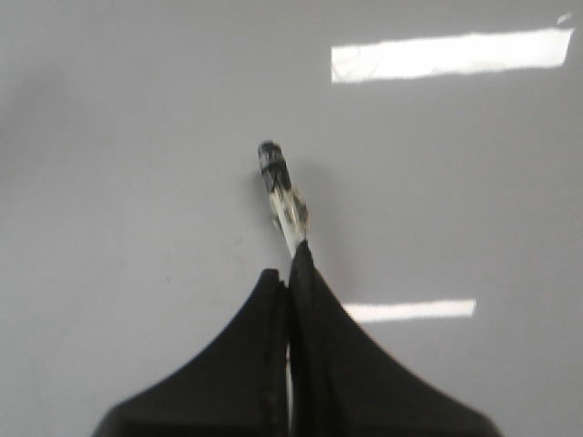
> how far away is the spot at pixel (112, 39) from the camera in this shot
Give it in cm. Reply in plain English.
Looking through the camera, the spot at pixel (112, 39) is about 41.6 cm away.
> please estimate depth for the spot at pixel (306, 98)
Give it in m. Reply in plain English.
The spot at pixel (306, 98) sits 0.403 m from the camera.
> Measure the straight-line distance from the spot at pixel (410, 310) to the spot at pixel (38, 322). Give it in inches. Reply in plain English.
From the spot at pixel (410, 310) to the spot at pixel (38, 322) it is 11.3 in.
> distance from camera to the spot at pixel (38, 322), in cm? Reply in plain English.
In this image, the depth of the spot at pixel (38, 322) is roughly 34.6 cm.
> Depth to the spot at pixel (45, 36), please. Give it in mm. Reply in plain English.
The range from the camera to the spot at pixel (45, 36) is 417 mm.
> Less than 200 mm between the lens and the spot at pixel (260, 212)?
Nope
